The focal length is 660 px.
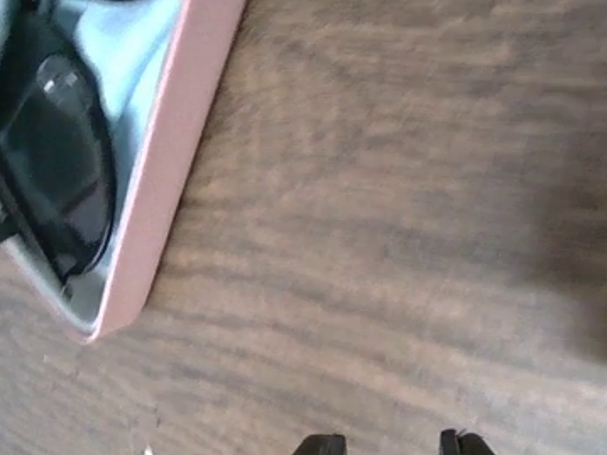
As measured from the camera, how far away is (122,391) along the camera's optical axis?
216mm

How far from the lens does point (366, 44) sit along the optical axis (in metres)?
0.11

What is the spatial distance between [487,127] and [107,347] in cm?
15.4

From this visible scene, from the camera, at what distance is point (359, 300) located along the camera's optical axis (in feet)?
0.43

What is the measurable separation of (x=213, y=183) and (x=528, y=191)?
76 millimetres

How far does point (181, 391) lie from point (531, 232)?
0.12 meters

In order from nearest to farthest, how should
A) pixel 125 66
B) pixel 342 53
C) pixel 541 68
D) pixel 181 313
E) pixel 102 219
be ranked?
pixel 541 68, pixel 342 53, pixel 125 66, pixel 102 219, pixel 181 313

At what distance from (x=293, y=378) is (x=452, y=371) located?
0.04m

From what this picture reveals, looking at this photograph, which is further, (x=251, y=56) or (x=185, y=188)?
(x=185, y=188)

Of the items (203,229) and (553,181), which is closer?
(553,181)

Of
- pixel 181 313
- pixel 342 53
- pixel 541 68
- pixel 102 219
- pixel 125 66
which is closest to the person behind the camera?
pixel 541 68

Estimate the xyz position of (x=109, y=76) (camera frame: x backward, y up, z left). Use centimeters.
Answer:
(-14.1, 3.1, 4.0)

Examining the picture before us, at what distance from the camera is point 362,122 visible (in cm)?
11.7

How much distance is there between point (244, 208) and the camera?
146 mm

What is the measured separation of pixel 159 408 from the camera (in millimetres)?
202

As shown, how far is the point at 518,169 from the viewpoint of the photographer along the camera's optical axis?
0.10 metres

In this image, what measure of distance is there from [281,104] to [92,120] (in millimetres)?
45

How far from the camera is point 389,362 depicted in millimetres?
130

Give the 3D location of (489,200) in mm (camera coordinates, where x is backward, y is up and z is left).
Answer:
(-103, 4, -30)

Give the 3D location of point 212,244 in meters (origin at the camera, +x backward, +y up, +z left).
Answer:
(-0.158, -0.004, 0.021)

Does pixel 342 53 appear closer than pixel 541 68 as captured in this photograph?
No

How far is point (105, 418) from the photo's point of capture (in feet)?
0.76

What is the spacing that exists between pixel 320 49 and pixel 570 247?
5.5 cm
